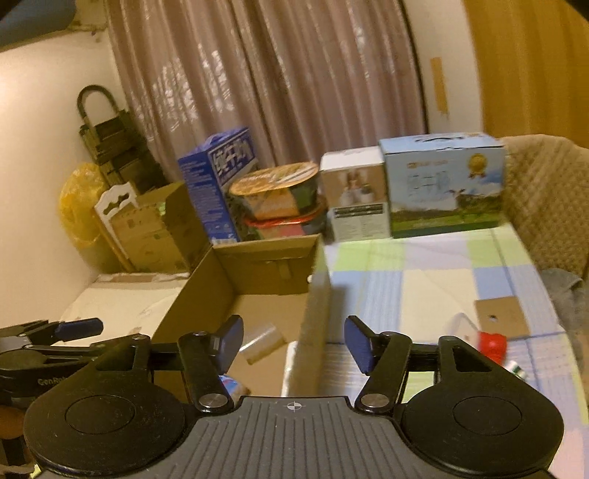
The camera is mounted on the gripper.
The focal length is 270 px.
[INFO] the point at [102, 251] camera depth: 1394 mm
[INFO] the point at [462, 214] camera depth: 527 mm
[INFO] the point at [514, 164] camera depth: 493 mm
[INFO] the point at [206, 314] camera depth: 472 mm
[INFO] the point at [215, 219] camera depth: 655 mm
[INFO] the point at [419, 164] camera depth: 484 mm
